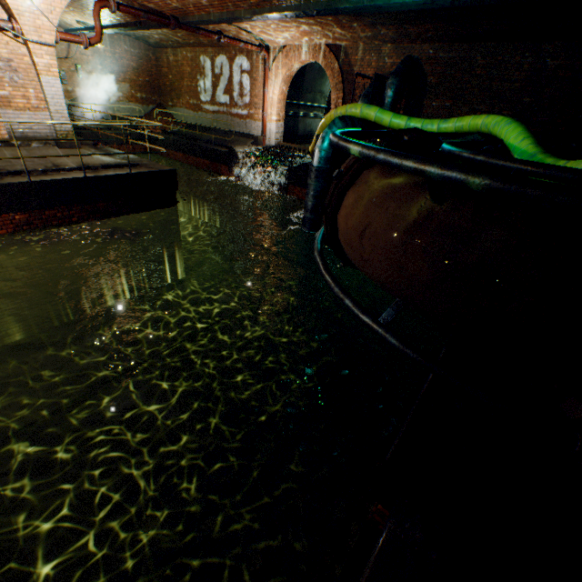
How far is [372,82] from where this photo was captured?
35.7 ft

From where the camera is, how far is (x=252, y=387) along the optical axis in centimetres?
914

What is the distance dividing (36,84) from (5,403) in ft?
28.8

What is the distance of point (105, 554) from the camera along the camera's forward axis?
18.3ft

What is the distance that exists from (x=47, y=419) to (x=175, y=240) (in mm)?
6677

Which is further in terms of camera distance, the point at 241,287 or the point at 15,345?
the point at 241,287

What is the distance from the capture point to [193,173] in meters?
17.0

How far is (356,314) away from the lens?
2201 millimetres

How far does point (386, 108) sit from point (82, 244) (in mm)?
11051

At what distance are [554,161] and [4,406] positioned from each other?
484 inches

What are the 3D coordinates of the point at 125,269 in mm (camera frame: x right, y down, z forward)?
(-5729, -742, 10102)

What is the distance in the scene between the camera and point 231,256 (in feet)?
51.2

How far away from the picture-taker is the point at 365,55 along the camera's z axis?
11.3 metres

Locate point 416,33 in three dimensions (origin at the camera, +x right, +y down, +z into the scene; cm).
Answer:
(412, -843, 952)

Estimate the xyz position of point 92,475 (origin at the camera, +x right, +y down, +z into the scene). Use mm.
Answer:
(-4569, 4234, 6691)

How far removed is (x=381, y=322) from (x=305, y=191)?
37.6 feet

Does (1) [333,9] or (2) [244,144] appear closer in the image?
(1) [333,9]

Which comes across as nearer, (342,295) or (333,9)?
(342,295)

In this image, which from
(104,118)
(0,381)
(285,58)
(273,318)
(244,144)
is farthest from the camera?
(104,118)

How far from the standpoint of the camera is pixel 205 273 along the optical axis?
1410 cm

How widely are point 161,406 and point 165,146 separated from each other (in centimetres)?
1571

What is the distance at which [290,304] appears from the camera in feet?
41.8

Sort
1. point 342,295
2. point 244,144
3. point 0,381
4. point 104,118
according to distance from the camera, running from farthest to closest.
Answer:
1. point 104,118
2. point 244,144
3. point 0,381
4. point 342,295
